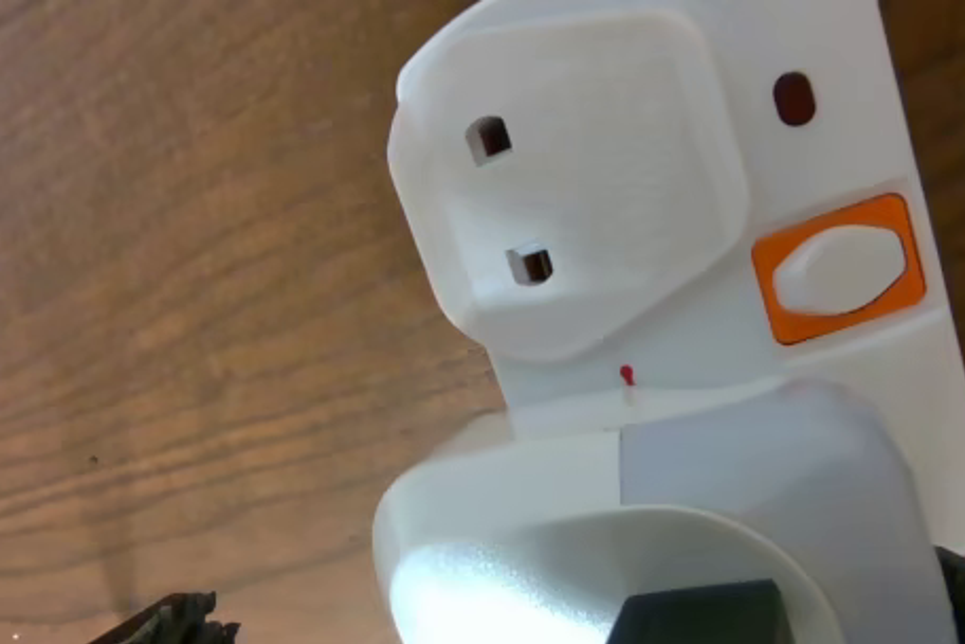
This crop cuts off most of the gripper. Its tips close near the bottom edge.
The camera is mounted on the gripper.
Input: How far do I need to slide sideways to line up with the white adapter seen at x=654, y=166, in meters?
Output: 0.016 meters right
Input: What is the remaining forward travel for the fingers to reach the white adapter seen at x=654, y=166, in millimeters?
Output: 21 millimeters
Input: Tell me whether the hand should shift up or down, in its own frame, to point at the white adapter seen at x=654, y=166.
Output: up
